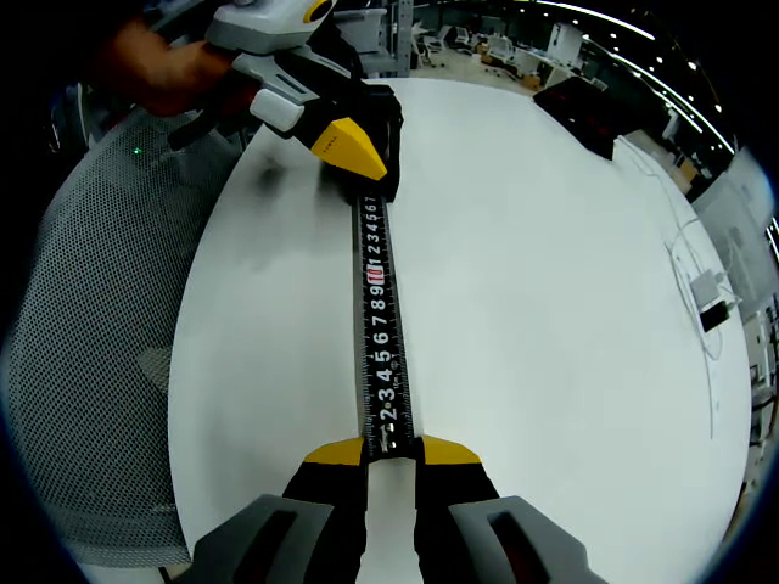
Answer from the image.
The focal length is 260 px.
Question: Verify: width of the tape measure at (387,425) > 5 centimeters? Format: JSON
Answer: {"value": false}

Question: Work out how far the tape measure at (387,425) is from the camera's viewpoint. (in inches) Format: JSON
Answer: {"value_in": 4.3}

